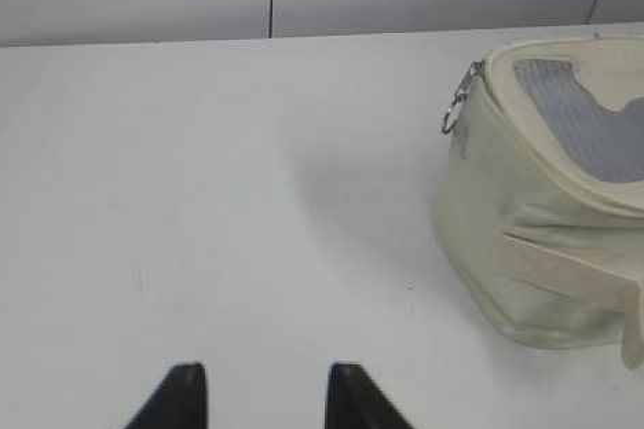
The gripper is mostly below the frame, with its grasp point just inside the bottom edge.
(1) How far are the gripper fingertips from the bag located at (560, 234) (m)?
Solution: approx. 0.318 meters
